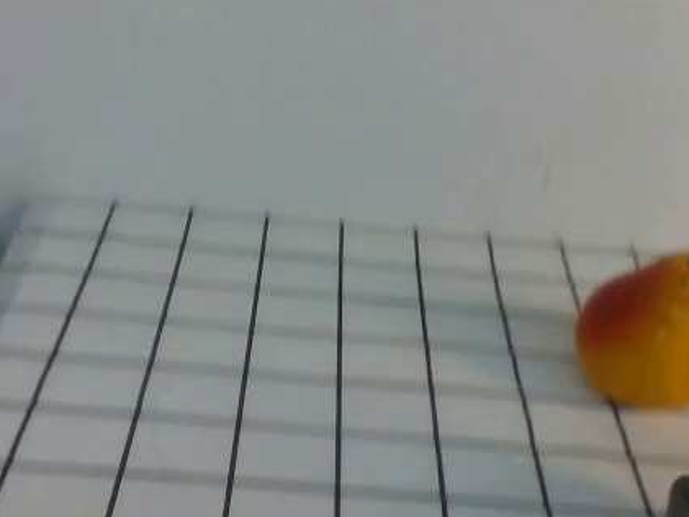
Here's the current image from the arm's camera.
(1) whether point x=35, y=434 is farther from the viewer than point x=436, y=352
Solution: no
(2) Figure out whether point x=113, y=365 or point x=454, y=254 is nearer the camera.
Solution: point x=113, y=365
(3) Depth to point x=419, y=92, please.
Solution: 0.58 m
